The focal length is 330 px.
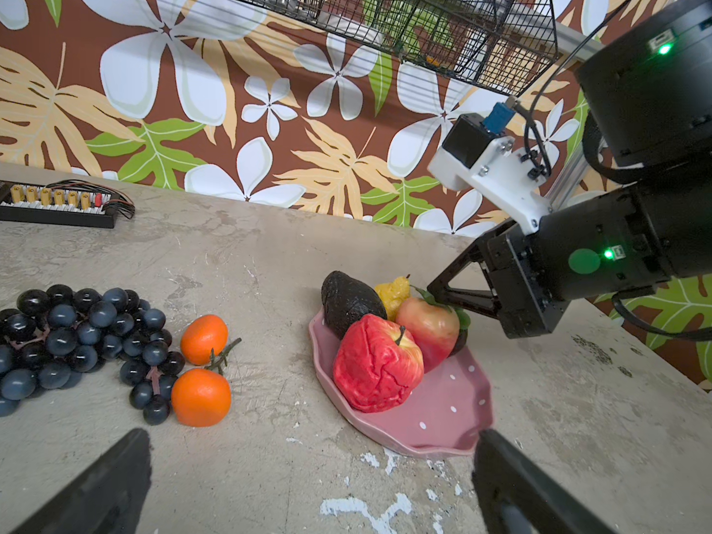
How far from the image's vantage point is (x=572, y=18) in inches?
25.79

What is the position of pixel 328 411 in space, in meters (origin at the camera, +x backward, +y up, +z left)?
(-0.293, -0.121, 0.026)

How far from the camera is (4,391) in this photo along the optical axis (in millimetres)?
181

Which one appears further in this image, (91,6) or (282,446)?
(91,6)

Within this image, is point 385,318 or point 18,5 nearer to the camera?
point 385,318

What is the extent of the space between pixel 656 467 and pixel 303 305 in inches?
16.10

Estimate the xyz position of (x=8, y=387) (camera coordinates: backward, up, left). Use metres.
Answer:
(-0.182, -0.072, 0.222)

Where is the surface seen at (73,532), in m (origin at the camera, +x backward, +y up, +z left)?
(-0.058, -0.049, 0.056)

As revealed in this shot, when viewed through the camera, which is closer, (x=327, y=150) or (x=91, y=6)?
(x=91, y=6)

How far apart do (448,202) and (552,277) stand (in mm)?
583

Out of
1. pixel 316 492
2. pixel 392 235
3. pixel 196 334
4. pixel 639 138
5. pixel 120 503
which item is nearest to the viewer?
pixel 120 503

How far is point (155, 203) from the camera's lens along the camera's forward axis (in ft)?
1.532

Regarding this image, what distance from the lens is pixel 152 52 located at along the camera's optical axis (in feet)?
1.492

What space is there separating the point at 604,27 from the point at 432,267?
0.545 metres

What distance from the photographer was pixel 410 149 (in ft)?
2.256

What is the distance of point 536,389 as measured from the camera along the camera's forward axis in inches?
16.91

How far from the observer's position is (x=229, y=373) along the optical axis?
0.936 feet

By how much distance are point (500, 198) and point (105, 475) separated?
0.842 ft

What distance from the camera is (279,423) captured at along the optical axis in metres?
0.266

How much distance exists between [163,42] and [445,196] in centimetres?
60.9

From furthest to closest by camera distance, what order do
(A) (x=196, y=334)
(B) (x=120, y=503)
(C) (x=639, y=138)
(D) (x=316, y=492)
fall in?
(A) (x=196, y=334)
(D) (x=316, y=492)
(C) (x=639, y=138)
(B) (x=120, y=503)

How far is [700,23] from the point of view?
0.159 m

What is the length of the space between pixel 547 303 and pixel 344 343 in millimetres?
149
